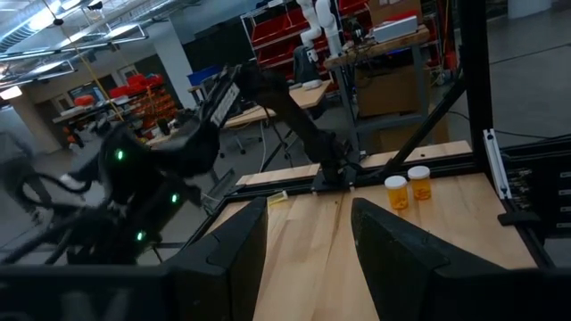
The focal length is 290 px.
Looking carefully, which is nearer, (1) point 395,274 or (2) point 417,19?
(1) point 395,274

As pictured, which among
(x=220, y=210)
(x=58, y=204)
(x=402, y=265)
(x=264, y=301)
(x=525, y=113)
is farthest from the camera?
(x=525, y=113)

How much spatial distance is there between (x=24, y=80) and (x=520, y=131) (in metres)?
6.942

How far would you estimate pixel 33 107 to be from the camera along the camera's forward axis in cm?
491.3

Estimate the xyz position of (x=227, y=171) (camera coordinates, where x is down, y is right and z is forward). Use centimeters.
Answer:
(10.2, -70.5, 343.4)

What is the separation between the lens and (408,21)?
201.8 centimetres

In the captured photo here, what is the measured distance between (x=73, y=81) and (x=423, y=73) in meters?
5.636

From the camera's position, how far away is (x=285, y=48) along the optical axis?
3821 millimetres

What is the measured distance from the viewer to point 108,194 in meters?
0.317

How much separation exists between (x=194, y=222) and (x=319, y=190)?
2157 millimetres

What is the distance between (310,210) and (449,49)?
12.613ft

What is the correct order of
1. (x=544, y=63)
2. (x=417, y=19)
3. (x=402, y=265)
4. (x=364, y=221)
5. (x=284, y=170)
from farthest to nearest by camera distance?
(x=544, y=63), (x=417, y=19), (x=284, y=170), (x=364, y=221), (x=402, y=265)

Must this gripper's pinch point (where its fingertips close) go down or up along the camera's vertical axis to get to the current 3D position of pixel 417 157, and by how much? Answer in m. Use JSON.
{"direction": "up", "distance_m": 0.035}

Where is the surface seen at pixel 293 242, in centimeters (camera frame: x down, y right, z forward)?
(18.4, 1.5, 67.4)

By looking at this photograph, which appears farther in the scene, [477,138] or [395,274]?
[477,138]

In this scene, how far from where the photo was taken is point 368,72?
240.7cm

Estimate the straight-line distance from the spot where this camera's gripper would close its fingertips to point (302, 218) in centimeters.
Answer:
65.2

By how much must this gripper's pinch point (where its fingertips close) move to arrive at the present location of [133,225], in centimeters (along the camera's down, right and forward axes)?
(5.3, -19.0, 22.5)

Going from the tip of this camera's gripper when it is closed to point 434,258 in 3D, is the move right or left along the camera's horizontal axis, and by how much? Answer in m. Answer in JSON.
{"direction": "right", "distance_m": 0.022}

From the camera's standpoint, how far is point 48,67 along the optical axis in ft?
16.217

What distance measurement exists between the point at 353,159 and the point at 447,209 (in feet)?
1.045

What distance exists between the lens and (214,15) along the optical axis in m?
4.732

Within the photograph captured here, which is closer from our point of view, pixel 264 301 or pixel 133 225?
pixel 133 225

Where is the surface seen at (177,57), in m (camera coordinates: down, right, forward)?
(-1.856, -1.922, 5.048)

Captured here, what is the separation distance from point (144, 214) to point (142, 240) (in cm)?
3.3

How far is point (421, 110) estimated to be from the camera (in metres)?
2.284

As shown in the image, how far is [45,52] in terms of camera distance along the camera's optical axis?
15.910 feet
